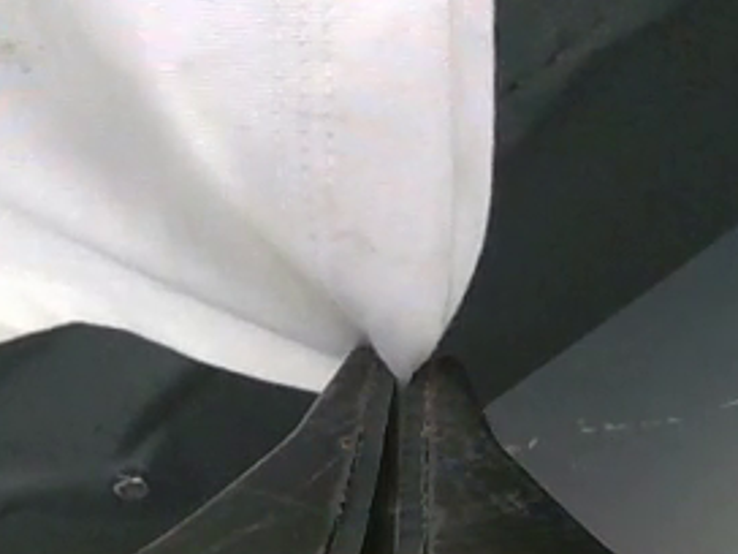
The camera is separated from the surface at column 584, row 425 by 0.247 m.
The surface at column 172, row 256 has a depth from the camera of 0.166 m.
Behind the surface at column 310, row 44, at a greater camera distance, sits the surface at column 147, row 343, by 0.061 m.
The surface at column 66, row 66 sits 0.152 m from the camera.
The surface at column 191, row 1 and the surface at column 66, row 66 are 0.022 m apart.
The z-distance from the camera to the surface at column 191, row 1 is 0.144 m.
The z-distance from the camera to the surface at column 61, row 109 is 0.157 m.
